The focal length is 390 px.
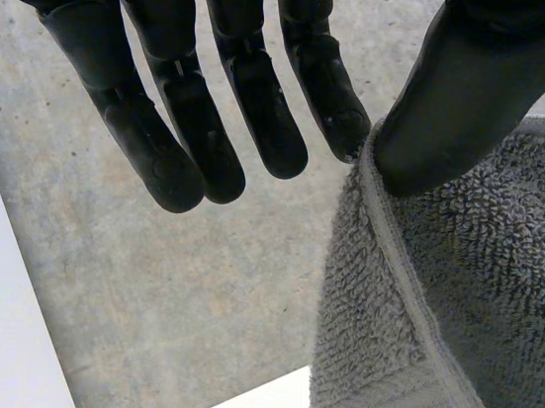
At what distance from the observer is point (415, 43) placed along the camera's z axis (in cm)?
71.8

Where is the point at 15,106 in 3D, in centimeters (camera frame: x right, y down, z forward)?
(-42.0, -16.0, 64.8)

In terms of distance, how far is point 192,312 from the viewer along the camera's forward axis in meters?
0.646

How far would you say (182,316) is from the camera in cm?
64.4

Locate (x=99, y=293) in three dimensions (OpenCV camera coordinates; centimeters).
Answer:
(-28.0, 14.6, 63.7)

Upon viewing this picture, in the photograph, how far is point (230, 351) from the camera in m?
0.646

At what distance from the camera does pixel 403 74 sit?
0.711 m

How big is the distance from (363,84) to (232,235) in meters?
0.361

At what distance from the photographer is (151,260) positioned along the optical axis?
0.648 m

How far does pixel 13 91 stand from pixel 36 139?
0.089 metres

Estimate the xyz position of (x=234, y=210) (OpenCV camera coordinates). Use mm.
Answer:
(-63, 12, 664)

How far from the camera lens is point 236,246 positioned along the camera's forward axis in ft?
2.166

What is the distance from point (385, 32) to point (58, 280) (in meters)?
0.714

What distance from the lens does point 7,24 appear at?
657 mm

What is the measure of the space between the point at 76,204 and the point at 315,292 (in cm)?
42.2

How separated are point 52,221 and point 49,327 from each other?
0.553ft

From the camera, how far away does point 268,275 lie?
661 mm

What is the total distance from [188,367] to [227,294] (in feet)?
0.437
